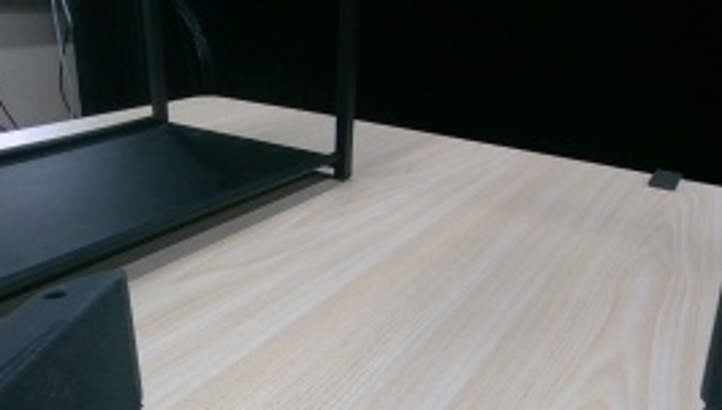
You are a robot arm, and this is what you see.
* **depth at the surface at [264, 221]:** 32.6cm.
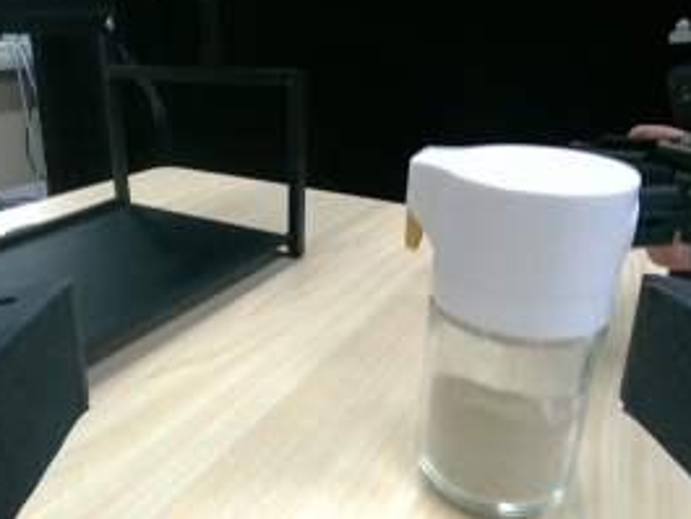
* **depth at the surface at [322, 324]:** 31.2cm.
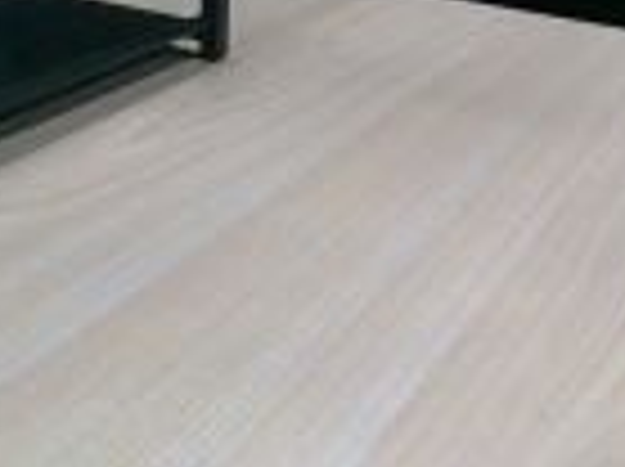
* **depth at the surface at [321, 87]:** 37.3cm.
